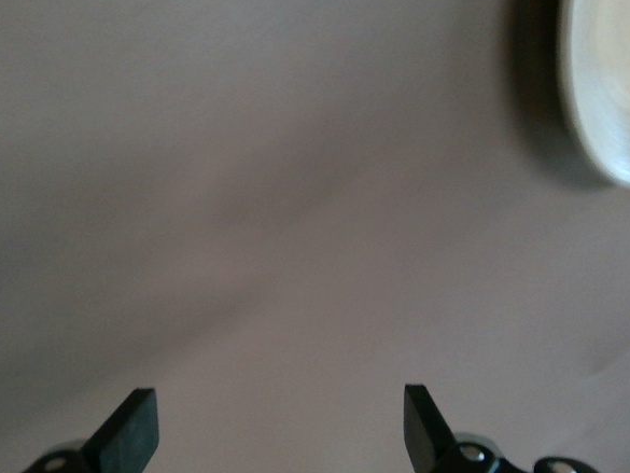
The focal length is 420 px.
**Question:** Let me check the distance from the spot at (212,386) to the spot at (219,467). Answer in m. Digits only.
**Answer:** 0.080

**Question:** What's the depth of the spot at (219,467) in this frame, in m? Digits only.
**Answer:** 0.333

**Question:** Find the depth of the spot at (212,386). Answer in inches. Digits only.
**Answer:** 12.0

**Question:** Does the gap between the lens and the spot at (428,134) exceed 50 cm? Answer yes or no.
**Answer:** No.

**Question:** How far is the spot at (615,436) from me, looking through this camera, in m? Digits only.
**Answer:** 0.603

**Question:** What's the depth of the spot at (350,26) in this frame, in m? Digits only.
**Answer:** 0.260

